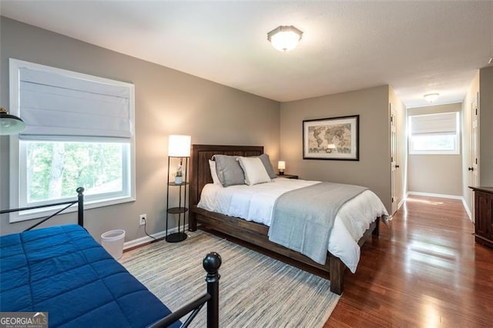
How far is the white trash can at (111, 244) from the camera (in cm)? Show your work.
Edges: (118, 229), (118, 260)
Physical size: about 34.7 cm
Apparent size = 260 - 229 = 31 px
Focal length: about 220 px
Depth = focal length * physical size / apparent size = 220 * 34.7 / 31 = 246.3 cm
